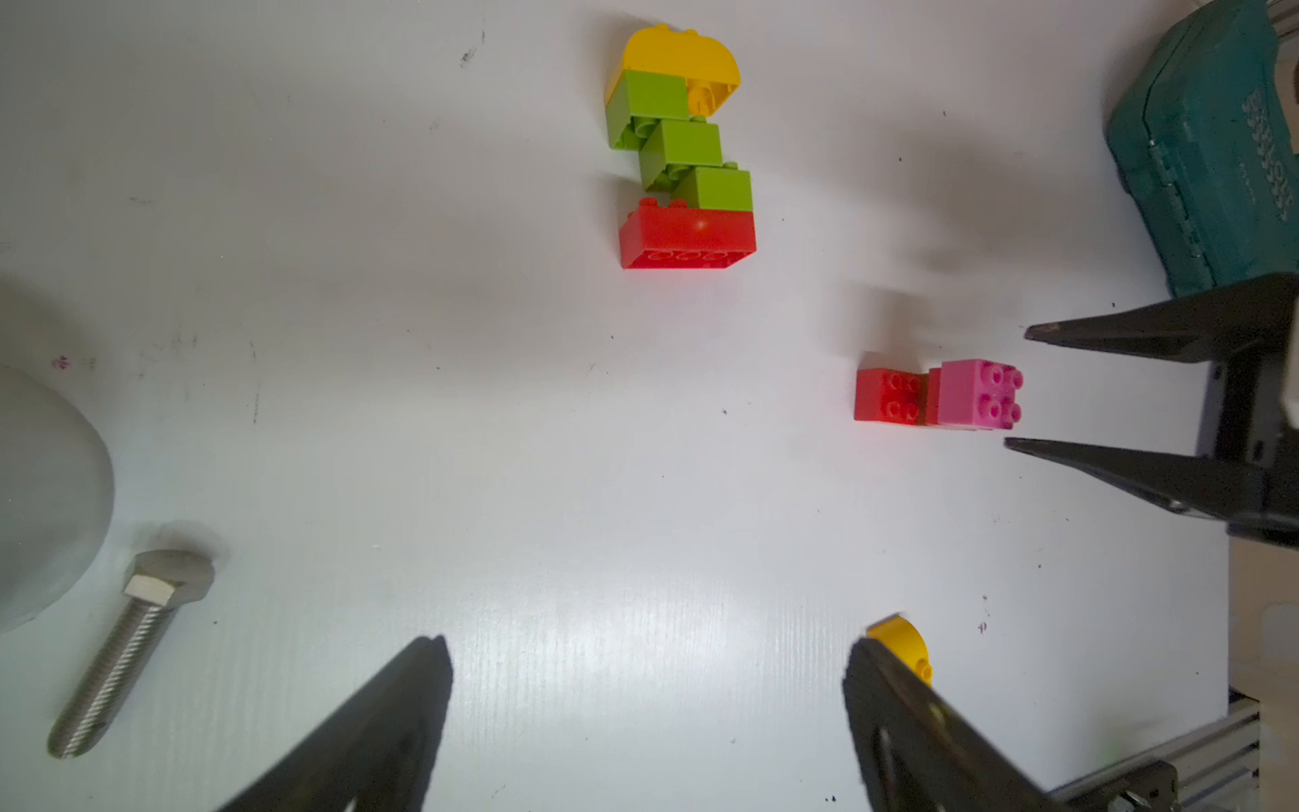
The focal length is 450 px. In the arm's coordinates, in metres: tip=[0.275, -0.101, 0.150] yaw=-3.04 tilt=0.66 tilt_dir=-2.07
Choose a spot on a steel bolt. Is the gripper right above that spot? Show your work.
Steel bolt: pixel (126, 647)
Going straight down, the gripper lands at: (534, 531)
Offset right in the picture ~ -0.141 m
Offset up in the picture ~ -0.025 m
Picture right, in the arm's axes = (cos(yaw), sin(yaw)) = (cos(-3.04), sin(-3.04)) = (-0.995, -0.101)
Picture up, in the arm's axes = (-sin(yaw), cos(yaw)) = (0.101, -0.995)
Move = offset right * picture right + offset up * picture up = -0.141 * (-0.995, -0.101) + (-0.025) * (0.101, -0.995) = (0.138, 0.039) m
Goal = tip + move = (0.275, -0.101) + (0.138, 0.039) = (0.413, -0.062) m
Distance to move = sqrt(0.138**2 + 0.039**2) = 0.143 m
Lined up (within 0.02 m)? 0.143 >= 0.02, so no
